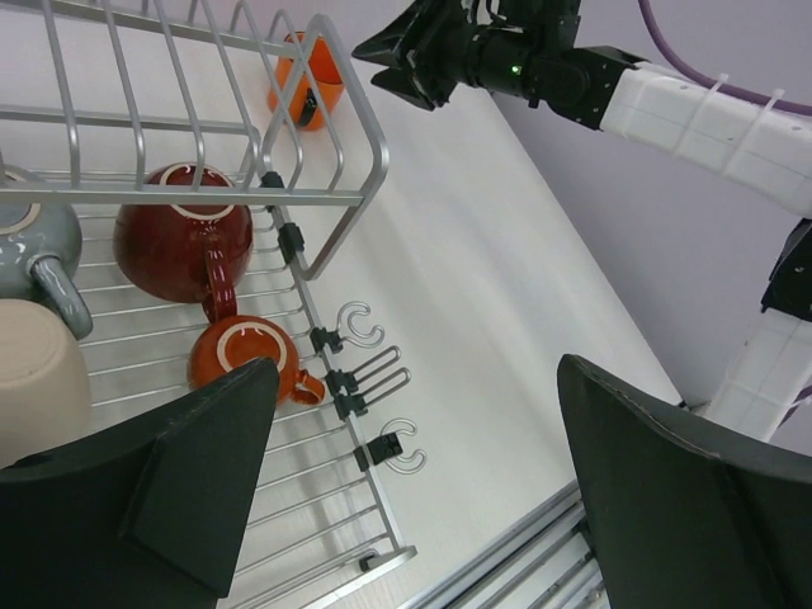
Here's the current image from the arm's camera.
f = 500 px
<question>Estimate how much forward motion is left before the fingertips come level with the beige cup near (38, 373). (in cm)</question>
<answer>5.1 cm</answer>
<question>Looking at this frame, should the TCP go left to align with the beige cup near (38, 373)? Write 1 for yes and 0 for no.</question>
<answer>1</answer>
